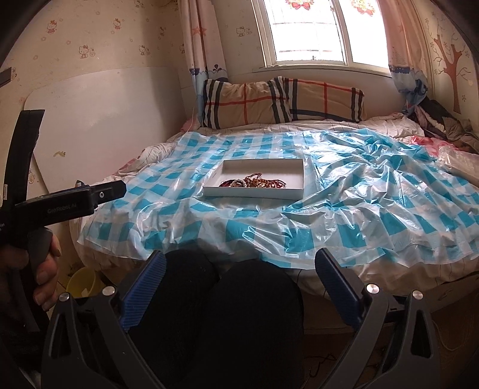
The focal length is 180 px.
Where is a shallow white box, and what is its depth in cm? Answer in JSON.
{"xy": [288, 171], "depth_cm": 59.9}
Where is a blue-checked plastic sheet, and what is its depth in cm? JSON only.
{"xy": [378, 197], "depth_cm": 38.0}
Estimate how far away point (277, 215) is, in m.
0.380
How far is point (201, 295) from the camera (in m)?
0.255
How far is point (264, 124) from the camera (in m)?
1.174
